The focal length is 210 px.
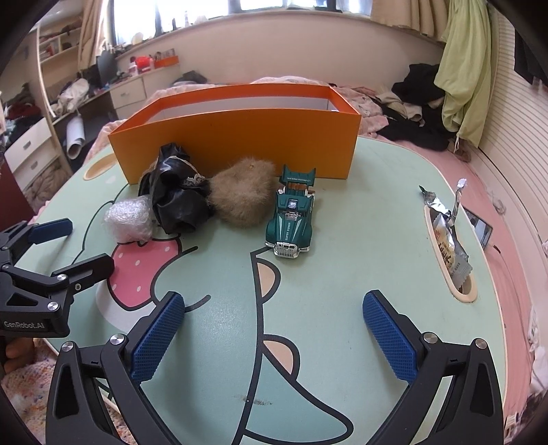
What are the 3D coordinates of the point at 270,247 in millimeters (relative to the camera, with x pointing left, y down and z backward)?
(-2, 11, -153)

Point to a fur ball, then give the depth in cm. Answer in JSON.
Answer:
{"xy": [243, 195], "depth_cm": 14.4}

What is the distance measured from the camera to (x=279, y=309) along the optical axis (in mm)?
122

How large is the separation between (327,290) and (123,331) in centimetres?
14.4

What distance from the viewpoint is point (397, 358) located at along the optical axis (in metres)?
0.07

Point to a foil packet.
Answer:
[449,239]

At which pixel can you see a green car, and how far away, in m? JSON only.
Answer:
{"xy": [293, 219], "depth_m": 0.141}

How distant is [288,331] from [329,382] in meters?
0.04

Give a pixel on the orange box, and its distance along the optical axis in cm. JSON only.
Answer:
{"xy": [239, 144], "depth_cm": 17.4}

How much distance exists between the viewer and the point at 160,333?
0.08 metres

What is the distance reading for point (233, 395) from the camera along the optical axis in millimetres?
89

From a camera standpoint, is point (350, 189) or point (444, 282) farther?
point (350, 189)

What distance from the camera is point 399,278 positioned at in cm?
12.7

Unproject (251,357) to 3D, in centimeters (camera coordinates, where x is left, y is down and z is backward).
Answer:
(1.0, 7.1, -10.4)

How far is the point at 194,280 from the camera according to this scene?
13.8 centimetres

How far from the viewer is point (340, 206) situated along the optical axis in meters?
0.18

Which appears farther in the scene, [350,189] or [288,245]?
[350,189]

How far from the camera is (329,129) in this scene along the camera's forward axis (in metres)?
0.16

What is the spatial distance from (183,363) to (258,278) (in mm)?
75

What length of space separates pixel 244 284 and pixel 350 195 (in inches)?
4.96
